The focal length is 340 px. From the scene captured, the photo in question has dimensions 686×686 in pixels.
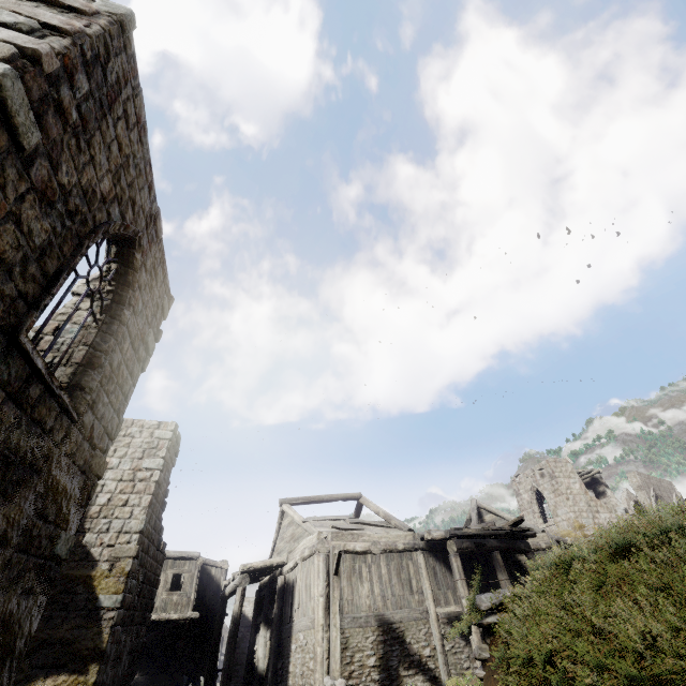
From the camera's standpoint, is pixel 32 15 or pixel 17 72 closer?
pixel 17 72

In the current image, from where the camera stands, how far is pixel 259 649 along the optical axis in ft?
54.3

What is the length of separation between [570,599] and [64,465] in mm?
6702

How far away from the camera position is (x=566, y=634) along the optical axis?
10.1 feet

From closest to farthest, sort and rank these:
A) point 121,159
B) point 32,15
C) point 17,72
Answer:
point 17,72
point 32,15
point 121,159

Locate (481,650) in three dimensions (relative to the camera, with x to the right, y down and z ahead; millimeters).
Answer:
(1717, 3798, 4242)

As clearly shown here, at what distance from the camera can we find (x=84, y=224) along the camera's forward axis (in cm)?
469

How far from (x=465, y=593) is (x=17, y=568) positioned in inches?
561

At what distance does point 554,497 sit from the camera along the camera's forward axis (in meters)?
27.2

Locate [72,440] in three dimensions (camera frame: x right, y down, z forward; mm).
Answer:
(-4170, 1495, 5285)

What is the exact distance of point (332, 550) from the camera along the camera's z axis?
41.5 feet

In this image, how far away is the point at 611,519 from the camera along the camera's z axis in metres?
25.8

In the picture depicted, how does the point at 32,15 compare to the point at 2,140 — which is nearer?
the point at 2,140

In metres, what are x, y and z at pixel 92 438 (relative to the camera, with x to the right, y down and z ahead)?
(-4.38, 1.68, 6.00)

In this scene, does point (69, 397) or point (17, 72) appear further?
point (69, 397)

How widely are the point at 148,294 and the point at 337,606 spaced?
11600 millimetres

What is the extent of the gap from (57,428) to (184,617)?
68.6 ft

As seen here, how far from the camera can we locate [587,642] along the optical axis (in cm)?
272

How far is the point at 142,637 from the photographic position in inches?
552

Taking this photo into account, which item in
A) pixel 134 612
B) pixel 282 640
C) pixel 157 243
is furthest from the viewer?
pixel 282 640

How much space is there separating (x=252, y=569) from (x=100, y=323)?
15719mm

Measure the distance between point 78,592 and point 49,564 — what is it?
7.68 m

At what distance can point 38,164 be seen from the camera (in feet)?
12.0
